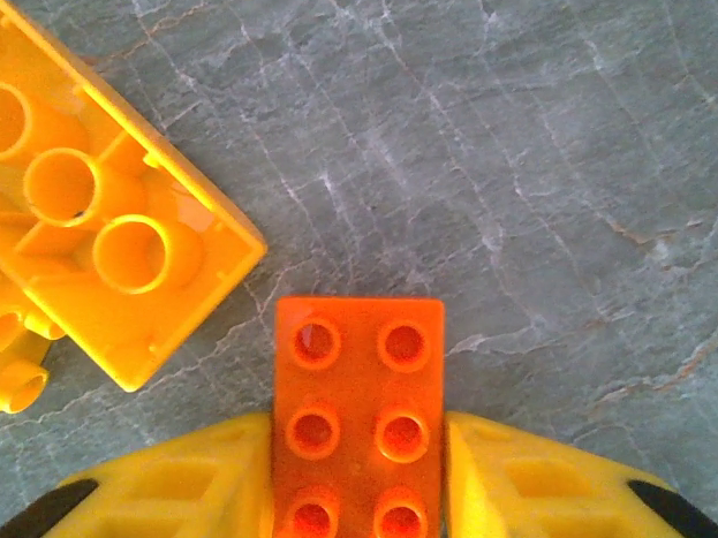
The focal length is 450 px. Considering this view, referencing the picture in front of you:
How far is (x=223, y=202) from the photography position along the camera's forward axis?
77 mm

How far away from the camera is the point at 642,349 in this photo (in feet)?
0.302

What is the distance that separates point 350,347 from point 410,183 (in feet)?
0.117

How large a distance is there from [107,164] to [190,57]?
33 mm

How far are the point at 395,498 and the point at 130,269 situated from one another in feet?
0.203

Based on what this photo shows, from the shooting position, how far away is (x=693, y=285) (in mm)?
92

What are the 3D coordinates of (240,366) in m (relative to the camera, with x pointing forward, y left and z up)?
(0.094, 0.025, -0.020)

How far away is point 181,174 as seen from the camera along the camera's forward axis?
7.1cm

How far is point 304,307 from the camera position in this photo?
84mm

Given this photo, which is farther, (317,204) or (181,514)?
(317,204)

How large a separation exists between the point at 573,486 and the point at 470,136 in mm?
66

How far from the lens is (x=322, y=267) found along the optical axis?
0.306 feet

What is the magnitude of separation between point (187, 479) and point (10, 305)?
0.040m

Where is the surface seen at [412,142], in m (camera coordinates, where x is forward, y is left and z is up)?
(0.093, -0.011, 0.026)

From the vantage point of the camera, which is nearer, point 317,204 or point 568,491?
point 568,491

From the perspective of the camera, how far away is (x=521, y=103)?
92 mm

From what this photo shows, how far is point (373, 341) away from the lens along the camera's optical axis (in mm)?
84

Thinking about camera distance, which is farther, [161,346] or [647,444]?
[647,444]

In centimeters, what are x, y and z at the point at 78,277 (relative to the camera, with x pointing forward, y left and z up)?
(7.7, 4.8, -0.1)

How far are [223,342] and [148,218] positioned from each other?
0.106 feet

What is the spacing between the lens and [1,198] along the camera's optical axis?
8.1cm
